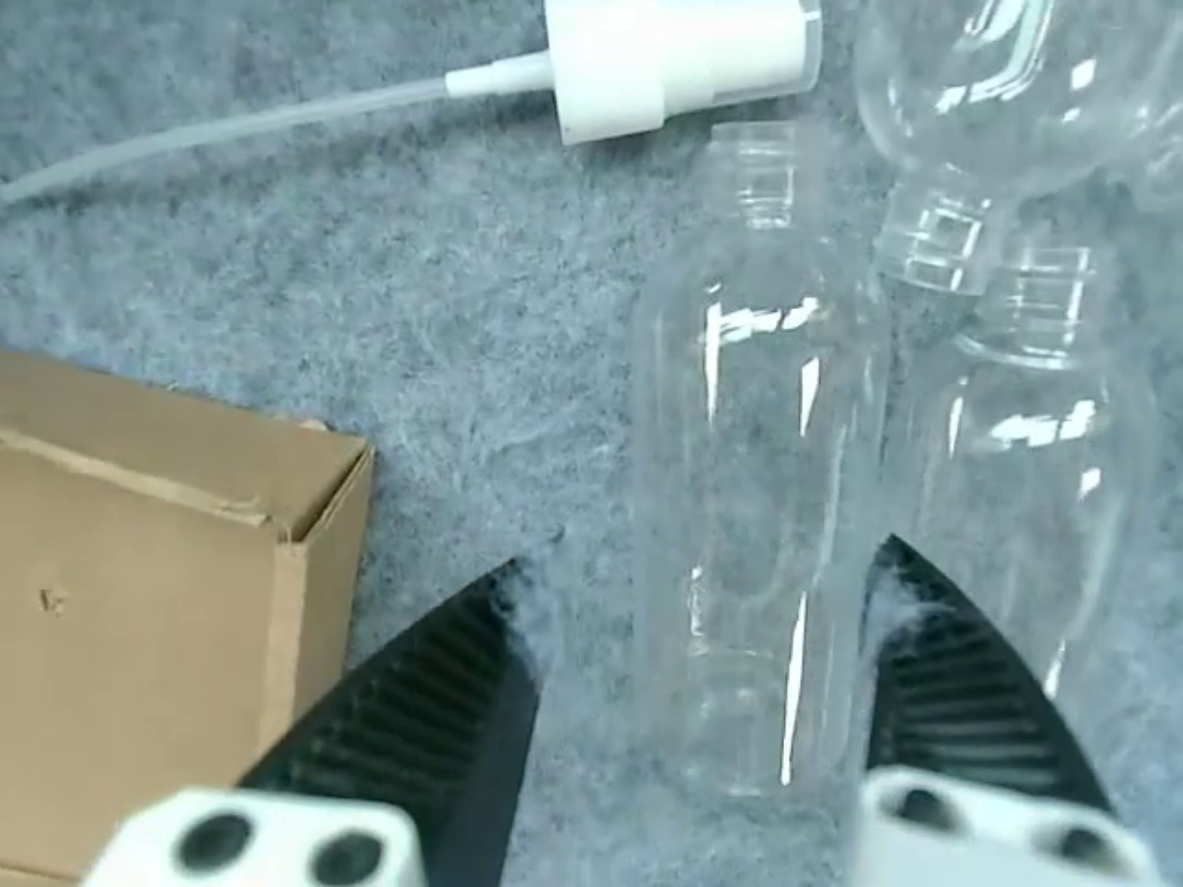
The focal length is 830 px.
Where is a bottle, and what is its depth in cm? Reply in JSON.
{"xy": [762, 337], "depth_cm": 15.8}
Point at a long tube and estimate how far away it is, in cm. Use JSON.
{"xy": [104, 157], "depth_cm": 15.3}
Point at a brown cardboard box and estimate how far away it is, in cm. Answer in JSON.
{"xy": [182, 531], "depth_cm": 18.0}
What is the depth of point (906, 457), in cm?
16.5
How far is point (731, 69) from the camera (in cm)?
12.7
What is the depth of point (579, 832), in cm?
20.7
